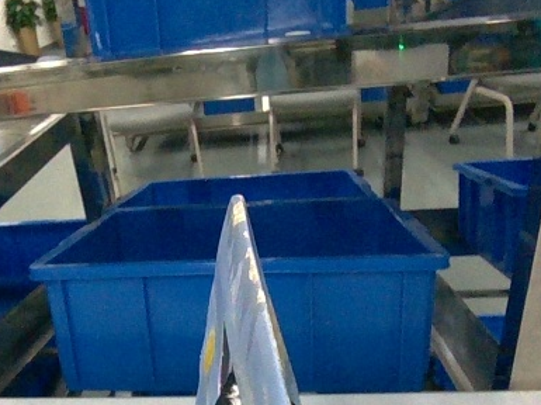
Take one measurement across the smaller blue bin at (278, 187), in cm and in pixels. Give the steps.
True size ≈ 47.6 cm
Endpoints: (128, 194), (368, 183)
Size in pixels = sqrt((368 - 128)^2 + (194 - 183)^2) = 240 px
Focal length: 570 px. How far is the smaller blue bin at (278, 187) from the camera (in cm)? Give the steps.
Distance from the camera = focal length * true size / size in pixels = 570 * 47.6 / 240 = 113.0 cm
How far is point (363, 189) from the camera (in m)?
1.026
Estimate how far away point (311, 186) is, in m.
1.205
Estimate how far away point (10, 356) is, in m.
0.880
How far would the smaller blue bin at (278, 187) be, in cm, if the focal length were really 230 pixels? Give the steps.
Distance from the camera = focal length * true size / size in pixels = 230 * 47.6 / 240 = 45.6 cm
